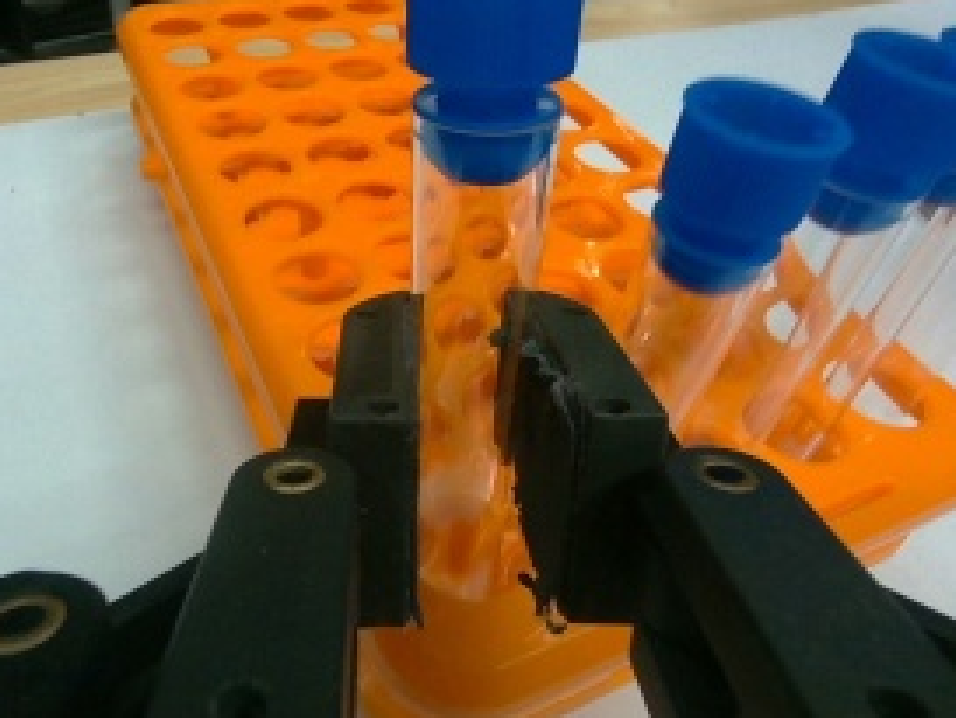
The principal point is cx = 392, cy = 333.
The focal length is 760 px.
<question>In meters, what is the displacement from the camera's optical center to the blue-capped test tube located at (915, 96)? Use the axes x right, y down, z forward.</question>
<answer>[0.055, -0.025, 0.079]</answer>
